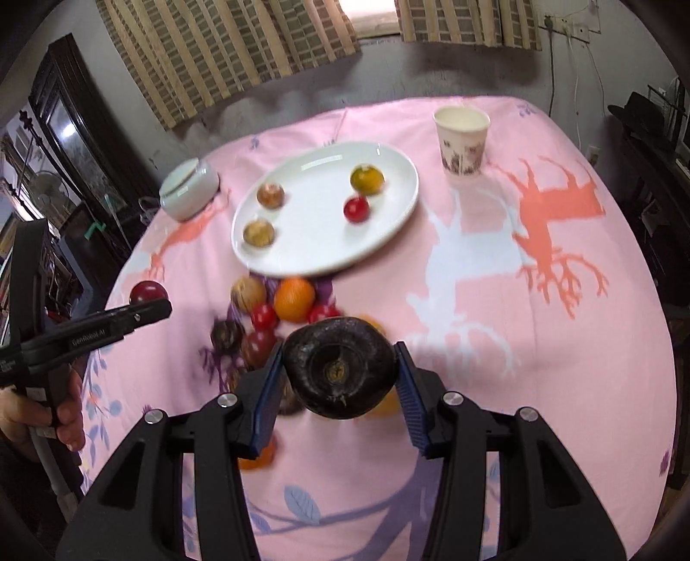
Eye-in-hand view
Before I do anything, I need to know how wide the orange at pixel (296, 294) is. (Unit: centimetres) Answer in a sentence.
I'd put it at 3.8 cm.
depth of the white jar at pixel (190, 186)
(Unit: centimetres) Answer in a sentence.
The depth is 42.7 cm.
